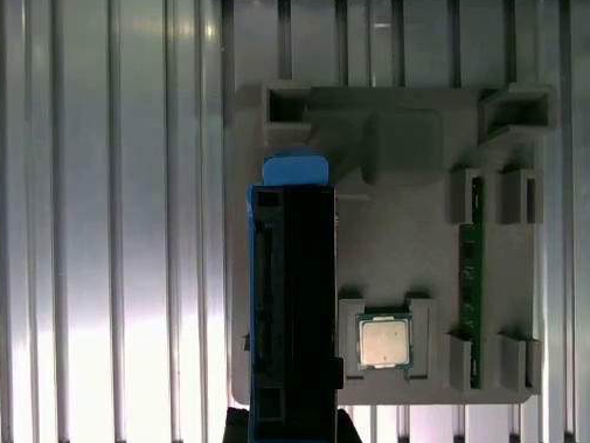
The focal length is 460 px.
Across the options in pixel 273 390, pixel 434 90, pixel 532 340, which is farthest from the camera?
pixel 434 90

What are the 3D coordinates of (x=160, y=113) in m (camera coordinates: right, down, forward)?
(-0.093, -0.074, 0.318)

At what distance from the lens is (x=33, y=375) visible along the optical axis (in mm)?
304

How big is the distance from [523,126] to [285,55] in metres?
0.161

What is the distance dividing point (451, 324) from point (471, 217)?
75 mm

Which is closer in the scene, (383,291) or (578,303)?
(383,291)

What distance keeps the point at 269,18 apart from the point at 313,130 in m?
0.085

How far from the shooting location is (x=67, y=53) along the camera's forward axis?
1.029 ft

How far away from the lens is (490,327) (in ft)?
1.063

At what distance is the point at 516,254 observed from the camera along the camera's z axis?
0.328 m

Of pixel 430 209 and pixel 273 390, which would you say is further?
pixel 430 209

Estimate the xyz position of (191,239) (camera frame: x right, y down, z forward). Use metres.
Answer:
(-0.072, 0.012, 0.317)

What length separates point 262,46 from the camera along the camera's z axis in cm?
32.6

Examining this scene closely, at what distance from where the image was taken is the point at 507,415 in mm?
332

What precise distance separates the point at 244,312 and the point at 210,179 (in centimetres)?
9.5

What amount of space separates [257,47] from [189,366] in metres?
0.227

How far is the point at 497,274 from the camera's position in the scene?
32.6 centimetres

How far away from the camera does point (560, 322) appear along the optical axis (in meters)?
0.337

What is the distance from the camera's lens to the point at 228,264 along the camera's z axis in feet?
1.044

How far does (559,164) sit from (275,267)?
29.4 cm

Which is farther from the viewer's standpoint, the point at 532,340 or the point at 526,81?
the point at 526,81

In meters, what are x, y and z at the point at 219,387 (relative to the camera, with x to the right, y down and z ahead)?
(-0.053, 0.116, 0.315)

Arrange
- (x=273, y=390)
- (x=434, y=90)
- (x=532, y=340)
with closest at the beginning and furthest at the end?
(x=273, y=390)
(x=532, y=340)
(x=434, y=90)
